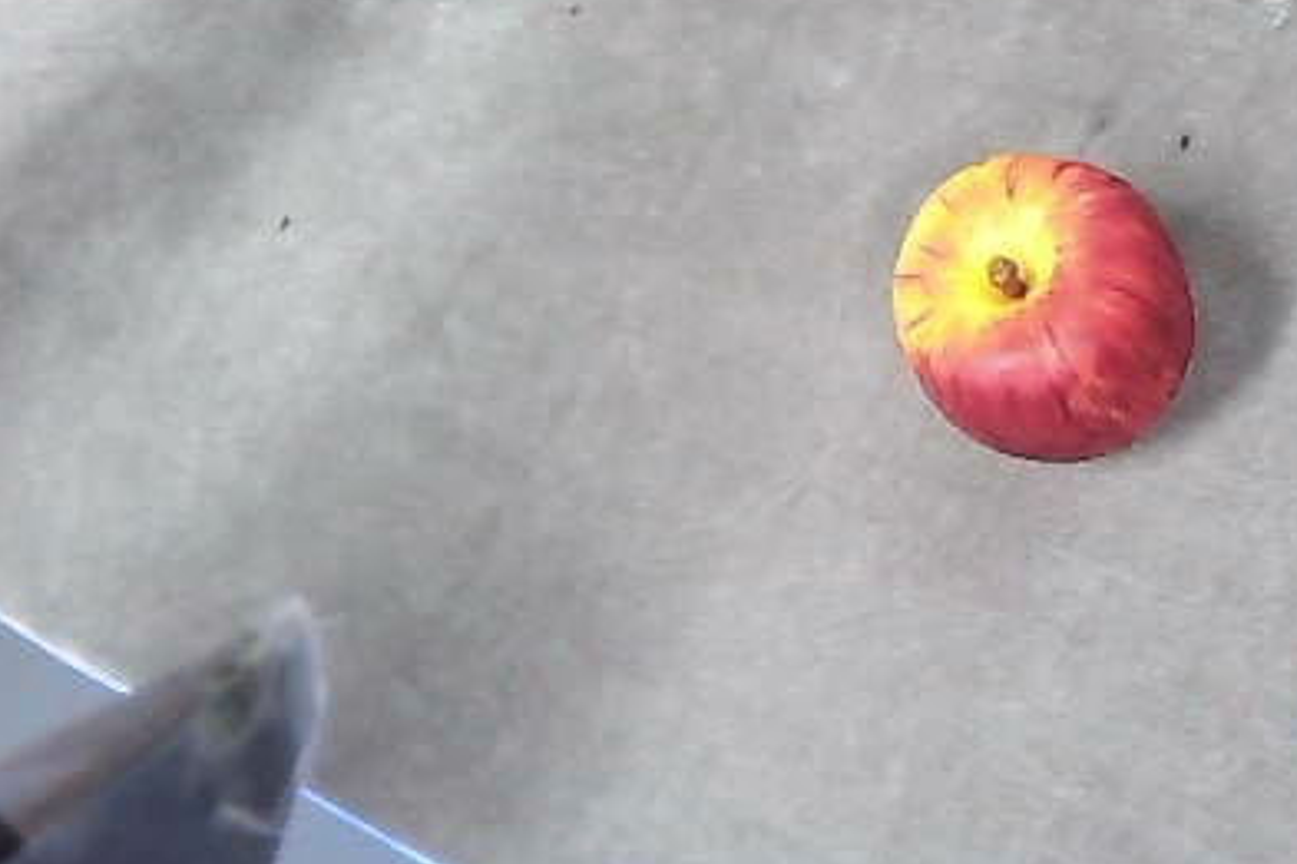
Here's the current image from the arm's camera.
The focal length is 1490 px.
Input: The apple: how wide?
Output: 6.8 centimetres
